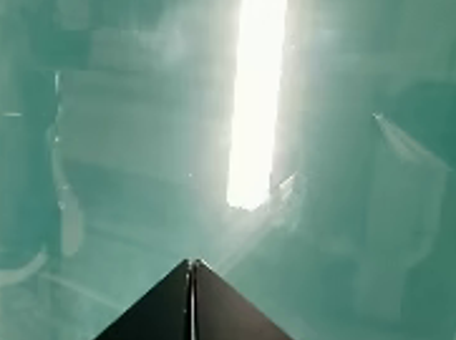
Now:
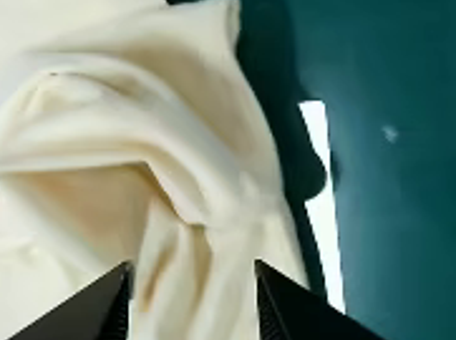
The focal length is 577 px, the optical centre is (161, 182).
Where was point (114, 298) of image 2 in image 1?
on the gripper
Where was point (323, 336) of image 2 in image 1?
on the gripper
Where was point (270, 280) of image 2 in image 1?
on the gripper
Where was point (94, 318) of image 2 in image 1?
on the gripper
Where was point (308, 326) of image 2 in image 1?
on the gripper
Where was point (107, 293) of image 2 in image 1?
on the gripper
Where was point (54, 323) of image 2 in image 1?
on the gripper
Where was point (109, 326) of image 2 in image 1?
on the gripper
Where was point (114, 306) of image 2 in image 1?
on the gripper
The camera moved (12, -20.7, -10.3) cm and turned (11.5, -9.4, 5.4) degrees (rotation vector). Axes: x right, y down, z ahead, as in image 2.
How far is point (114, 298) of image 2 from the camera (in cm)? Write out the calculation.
Match in image 1: it moves with the camera, so can't triangulate
Estimated depth ≈ 14.1 cm
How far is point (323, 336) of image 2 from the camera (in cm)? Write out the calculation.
Match in image 1: it moves with the camera, so can't triangulate
Estimated depth ≈ 11.5 cm
